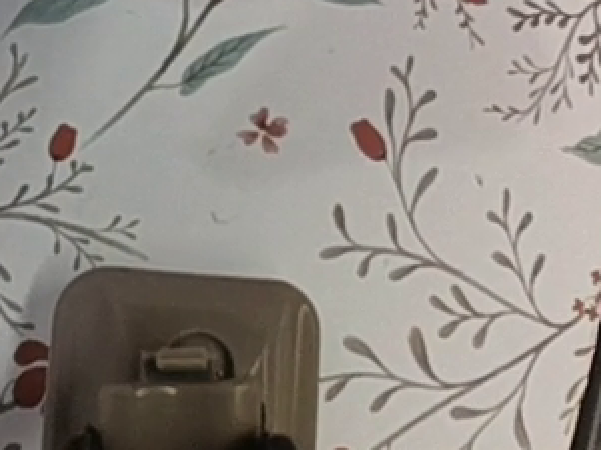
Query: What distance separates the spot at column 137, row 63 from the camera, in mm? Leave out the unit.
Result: 146
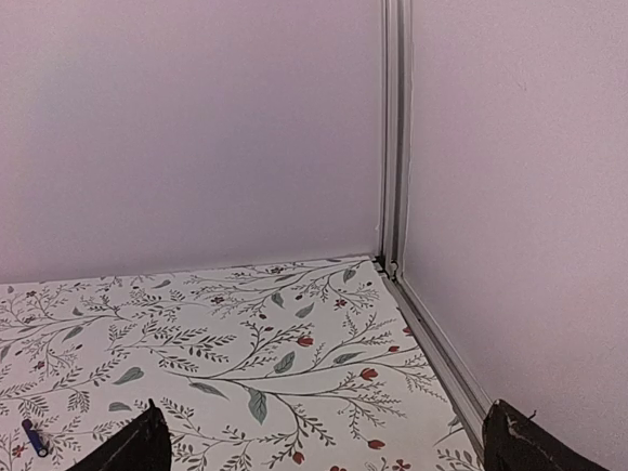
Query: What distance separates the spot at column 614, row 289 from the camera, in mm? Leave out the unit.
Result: 165
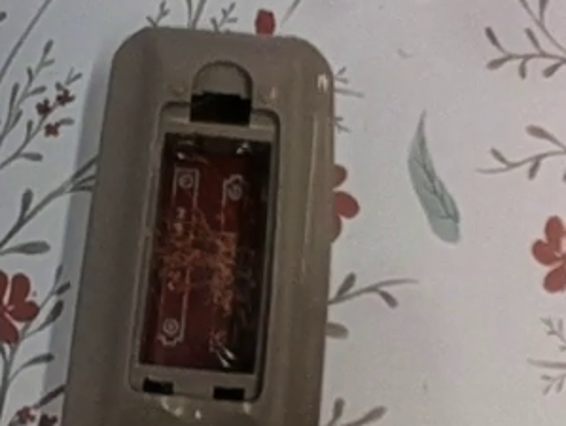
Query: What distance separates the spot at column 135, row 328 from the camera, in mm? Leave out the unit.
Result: 114
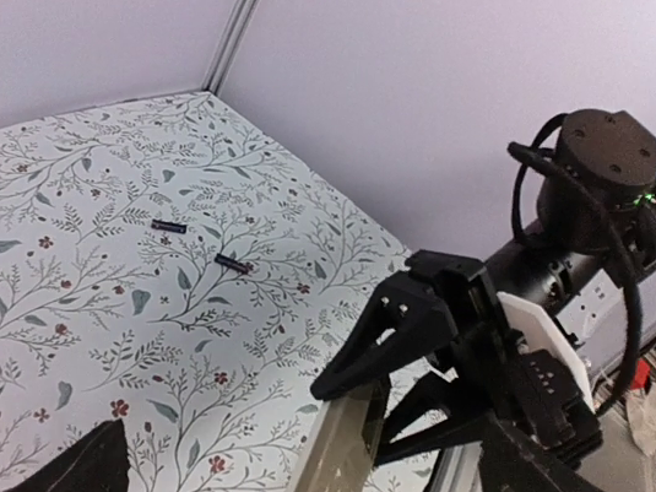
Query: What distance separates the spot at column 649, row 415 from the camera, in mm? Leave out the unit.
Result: 644
